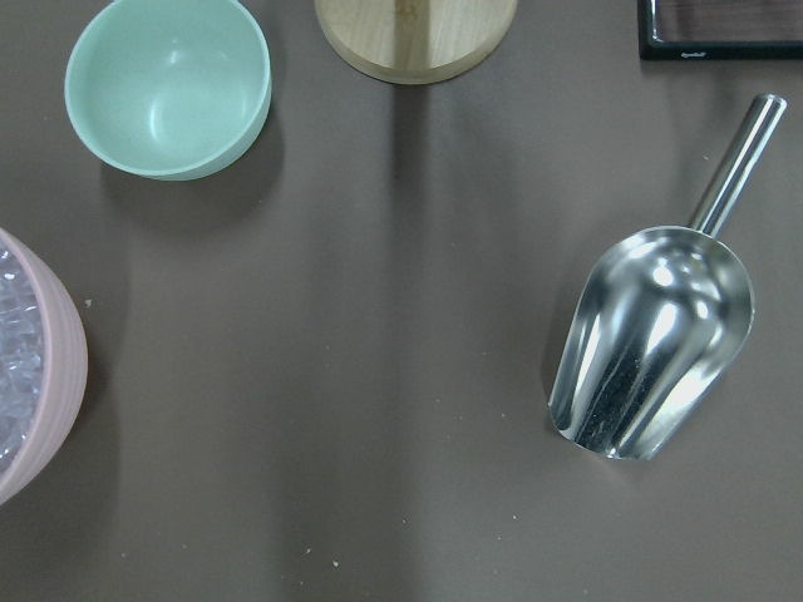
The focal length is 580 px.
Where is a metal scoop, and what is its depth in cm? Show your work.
Pixel: (661, 322)
Endpoints: (633, 235), (749, 329)
Size in pixels = √((749 - 633)² + (329 - 235)²) = 149 px
Actual size ≈ 8.5 cm
Depth = focal length · actual size / size in pixels = 580 · 8.5 / 149 = 33.1 cm
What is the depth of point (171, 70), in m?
0.42
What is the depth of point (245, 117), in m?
0.41
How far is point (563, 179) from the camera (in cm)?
40.1
